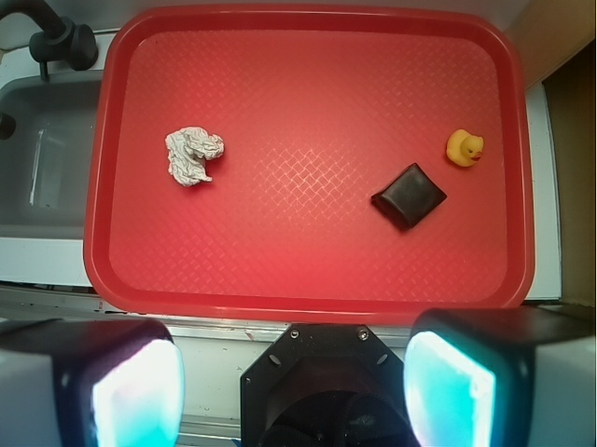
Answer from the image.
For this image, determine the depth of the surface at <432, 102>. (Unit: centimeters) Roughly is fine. ~30 cm
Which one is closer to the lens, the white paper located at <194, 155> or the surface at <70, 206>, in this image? the white paper located at <194, 155>
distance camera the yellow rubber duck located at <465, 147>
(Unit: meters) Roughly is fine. ~0.28 m
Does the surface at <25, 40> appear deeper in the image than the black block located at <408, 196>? yes
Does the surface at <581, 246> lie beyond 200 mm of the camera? yes
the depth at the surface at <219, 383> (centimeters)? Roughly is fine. ~28 cm
